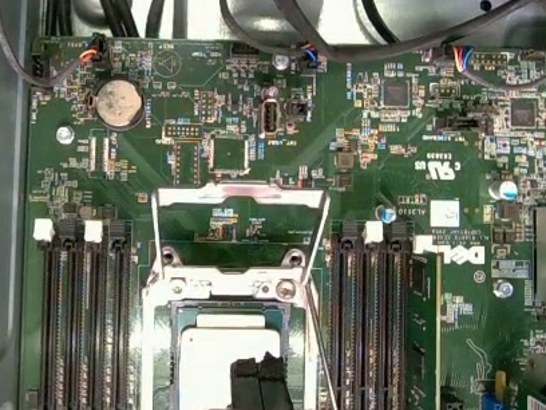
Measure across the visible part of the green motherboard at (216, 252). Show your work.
Actual span: about 22.5 cm
Edge pixels: (24, 252), (534, 254)
Span in pixels = sqrt((534 - 24)^2 + (254 - 252)^2) = 510 px
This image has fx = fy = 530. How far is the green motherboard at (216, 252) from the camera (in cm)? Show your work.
Distance from the camera = focal length * actual span / span in pixels = 530 * 22.5 / 510 = 23.4 cm
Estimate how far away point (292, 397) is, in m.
0.23
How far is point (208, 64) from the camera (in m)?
0.24
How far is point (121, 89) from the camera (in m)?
0.23
